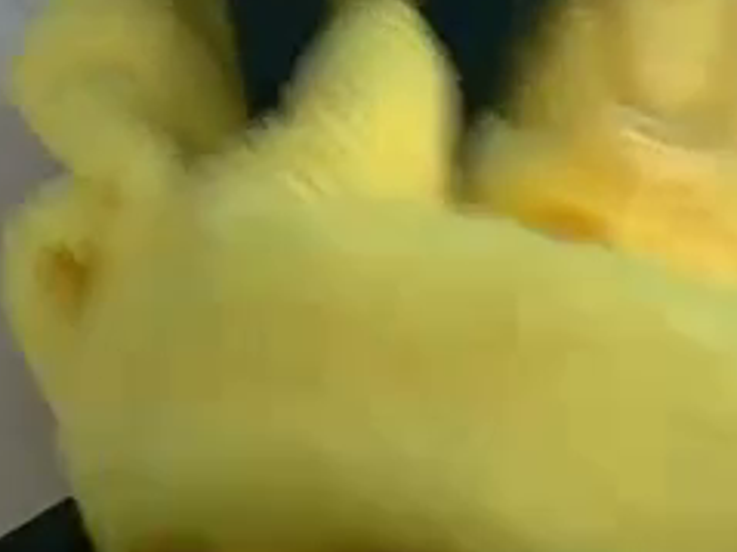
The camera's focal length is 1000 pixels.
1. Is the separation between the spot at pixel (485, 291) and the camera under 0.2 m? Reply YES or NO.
YES
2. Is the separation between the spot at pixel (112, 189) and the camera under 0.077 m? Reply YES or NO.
NO
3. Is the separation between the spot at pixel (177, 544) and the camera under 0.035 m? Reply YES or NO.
NO
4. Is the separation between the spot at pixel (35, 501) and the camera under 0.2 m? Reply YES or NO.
YES
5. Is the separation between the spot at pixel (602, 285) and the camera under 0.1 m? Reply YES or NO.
YES
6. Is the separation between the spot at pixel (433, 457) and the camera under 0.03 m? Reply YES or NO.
NO
